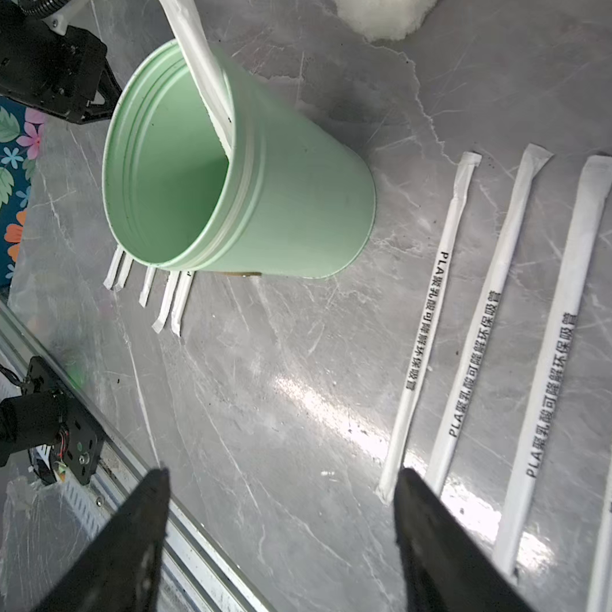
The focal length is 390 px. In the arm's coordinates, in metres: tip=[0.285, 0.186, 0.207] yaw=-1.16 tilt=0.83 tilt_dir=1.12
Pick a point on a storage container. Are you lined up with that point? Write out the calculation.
Storage container: at (254, 197)
Going straight down, the gripper lands at: (446, 388)
Offset right in the picture ~ -0.049 m
Offset up in the picture ~ 0.092 m
Picture right, in the arm's axes = (cos(yaw), sin(yaw)) = (cos(-1.16), sin(-1.16)) = (0.399, -0.917)
Picture up, in the arm's axes = (-sin(yaw), cos(yaw)) = (0.917, 0.399)
Move = offset right * picture right + offset up * picture up = -0.049 * (0.399, -0.917) + 0.092 * (0.917, 0.399) = (0.065, 0.082) m
Goal = tip + move = (0.285, 0.186) + (0.065, 0.082) = (0.350, 0.268) m
Length of the move = sqrt(0.065**2 + 0.082**2) = 0.105 m
Lined up (within 0.02 m)? 0.105 >= 0.02, so no
